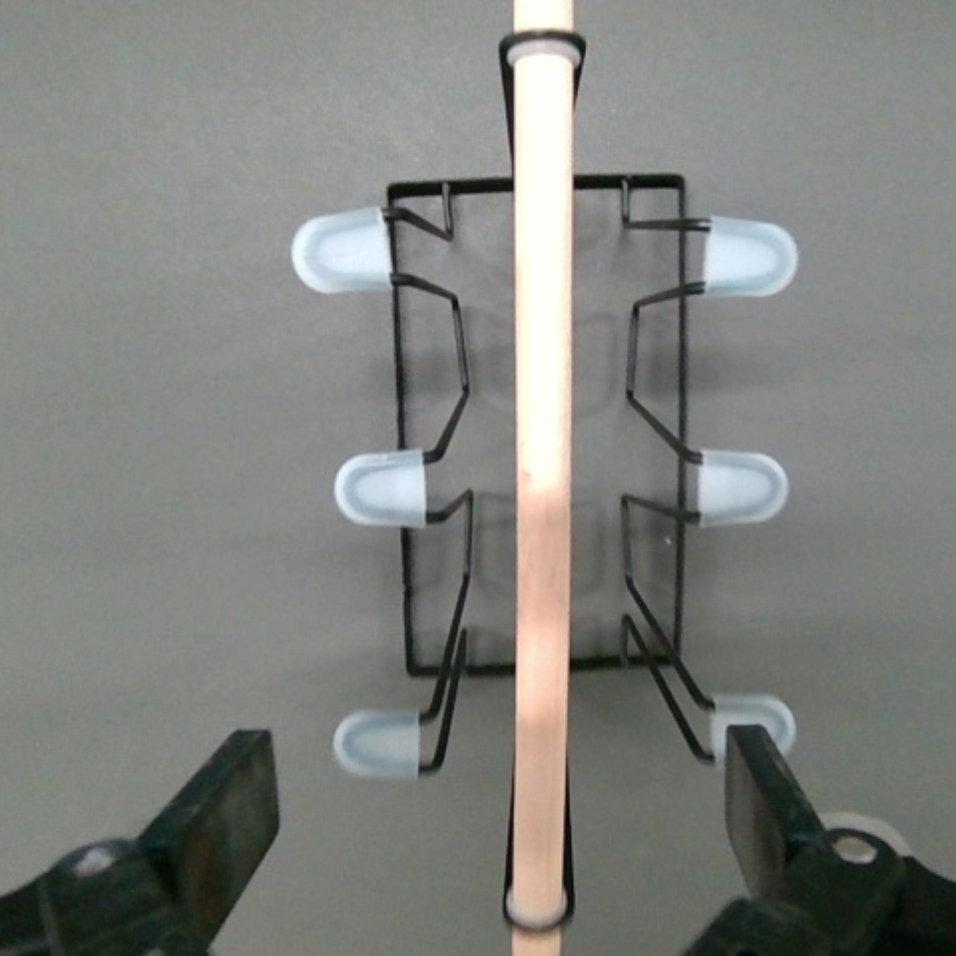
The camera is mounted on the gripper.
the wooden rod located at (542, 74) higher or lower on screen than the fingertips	Higher.
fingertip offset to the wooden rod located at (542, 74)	Right by 0.01 metres, then up by 0.15 metres, then forward by 0.01 metres.
